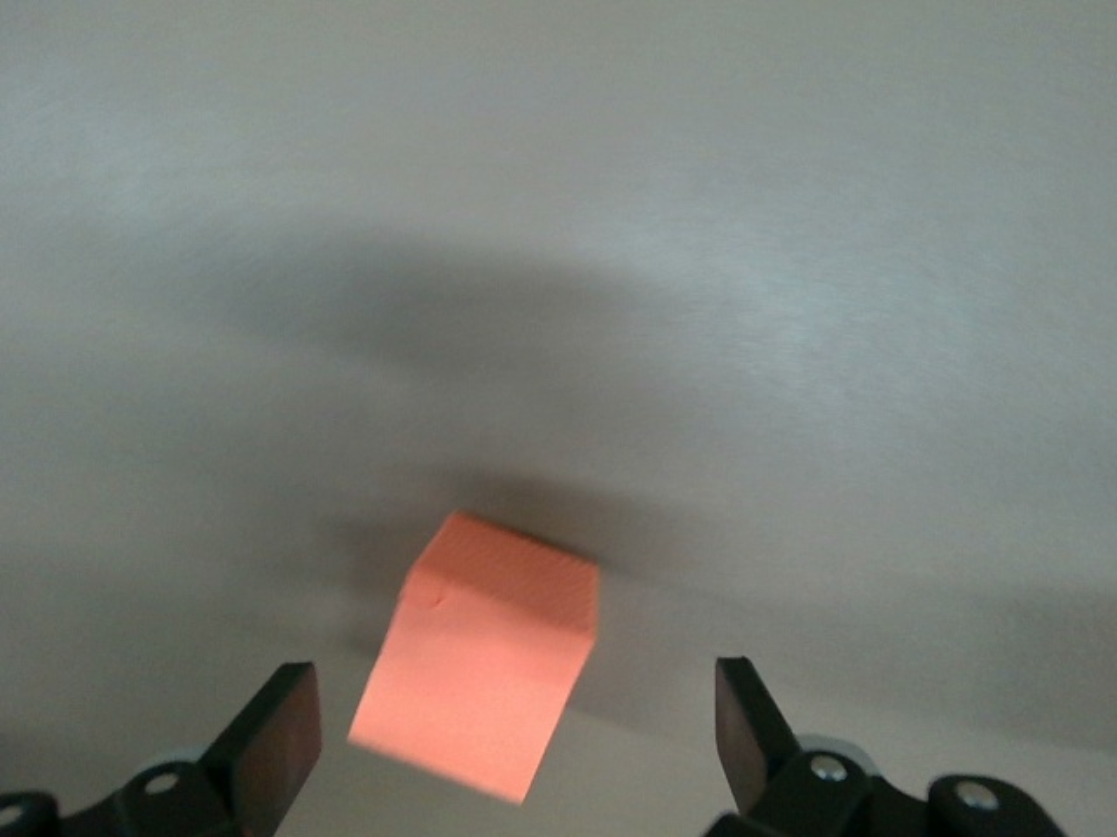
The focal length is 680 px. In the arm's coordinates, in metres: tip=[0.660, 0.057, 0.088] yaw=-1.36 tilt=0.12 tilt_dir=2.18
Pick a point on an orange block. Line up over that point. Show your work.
Orange block: at (494, 623)
Going straight down, the gripper lands at: (543, 585)
Error right in the picture: about -0.013 m
Error up in the picture: about -0.006 m
Picture right, in the arm's axes = (cos(yaw), sin(yaw)) = (cos(-1.36), sin(-1.36)) = (0.209, -0.978)
Picture up, in the arm's axes = (-sin(yaw), cos(yaw)) = (0.978, 0.209)
Move = error right * picture right + error up * picture up = -0.013 * (0.209, -0.978) + (-0.006) * (0.978, 0.209) = (-0.009, 0.011) m
New position = tip + move = (0.660, 0.057) + (-0.009, 0.011) = (0.651, 0.068) m
Distance to move = sqrt((-0.009)^2 + 0.011^2) = 0.014 m
Lined up to begin with (within 0.02 m)? 0.014 < 0.02, so yes
